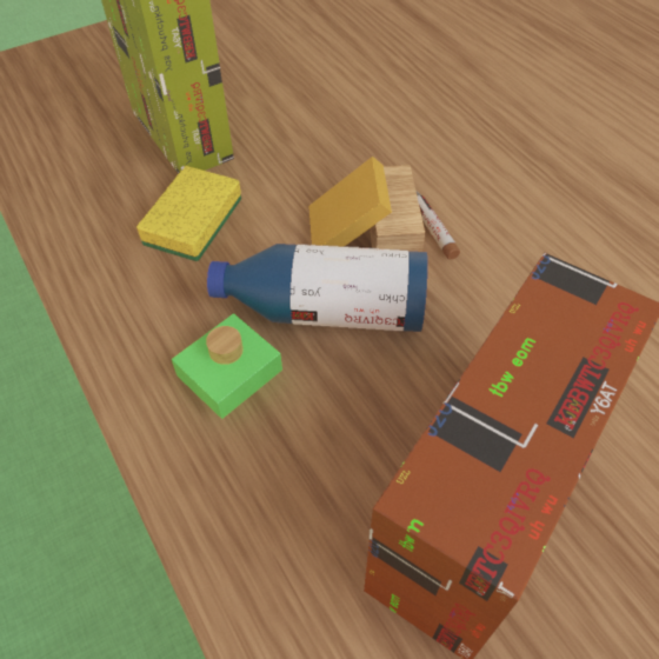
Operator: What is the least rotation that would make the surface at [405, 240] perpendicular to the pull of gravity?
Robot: ~89 deg
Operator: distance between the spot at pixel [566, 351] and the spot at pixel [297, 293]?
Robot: ~21.8 cm
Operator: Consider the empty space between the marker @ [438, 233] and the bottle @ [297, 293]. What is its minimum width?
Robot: ~4.4 cm
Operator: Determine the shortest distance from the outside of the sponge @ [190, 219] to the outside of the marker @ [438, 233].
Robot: ~16.2 cm
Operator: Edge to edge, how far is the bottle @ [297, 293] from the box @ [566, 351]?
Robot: ~6.7 cm
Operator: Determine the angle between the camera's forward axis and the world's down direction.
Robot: ~37 deg
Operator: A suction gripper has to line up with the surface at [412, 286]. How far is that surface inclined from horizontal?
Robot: ~33 deg
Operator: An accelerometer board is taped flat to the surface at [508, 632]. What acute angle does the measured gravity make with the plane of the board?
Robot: ~90 deg
